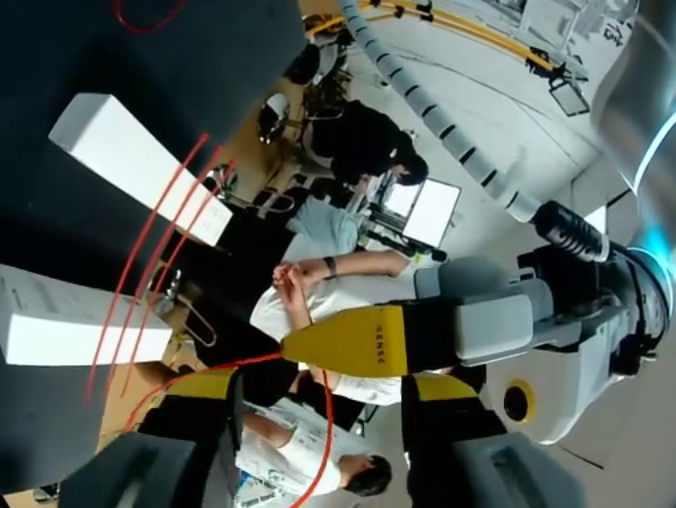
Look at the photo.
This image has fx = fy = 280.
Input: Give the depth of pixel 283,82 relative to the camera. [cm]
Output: 169.5 cm
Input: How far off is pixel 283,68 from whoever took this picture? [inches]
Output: 19.5 in
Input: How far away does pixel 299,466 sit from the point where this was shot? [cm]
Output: 90.1 cm
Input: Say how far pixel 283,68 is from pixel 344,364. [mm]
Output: 601 mm
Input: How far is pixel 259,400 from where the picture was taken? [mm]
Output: 1254 mm
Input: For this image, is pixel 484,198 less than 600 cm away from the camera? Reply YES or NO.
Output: YES
